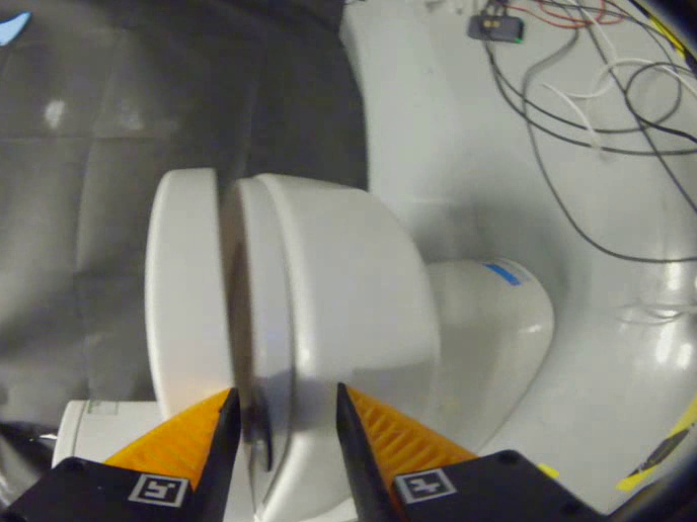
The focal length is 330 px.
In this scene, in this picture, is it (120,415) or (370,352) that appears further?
(120,415)

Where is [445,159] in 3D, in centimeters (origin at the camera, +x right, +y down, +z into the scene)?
(18.6, -21.4, 57.6)

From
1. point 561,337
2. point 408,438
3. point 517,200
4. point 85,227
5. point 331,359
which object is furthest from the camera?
point 85,227

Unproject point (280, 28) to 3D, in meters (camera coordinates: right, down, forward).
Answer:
(-0.142, -0.705, 0.654)

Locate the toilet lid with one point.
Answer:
(334, 291)

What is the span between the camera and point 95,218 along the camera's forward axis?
521 mm

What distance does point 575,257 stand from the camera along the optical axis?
13.82 inches

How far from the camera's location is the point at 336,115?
753 millimetres

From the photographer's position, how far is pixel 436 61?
21.85 inches

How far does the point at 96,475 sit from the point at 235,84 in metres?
0.797

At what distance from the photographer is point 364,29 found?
31.31 inches

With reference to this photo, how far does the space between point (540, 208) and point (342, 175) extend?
1.608 feet

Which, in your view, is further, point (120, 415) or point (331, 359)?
point (120, 415)

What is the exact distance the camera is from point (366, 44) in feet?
2.616

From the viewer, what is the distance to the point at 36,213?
45.0cm

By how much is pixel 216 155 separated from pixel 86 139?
294 millimetres

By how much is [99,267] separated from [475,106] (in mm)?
800

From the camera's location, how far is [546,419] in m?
0.342
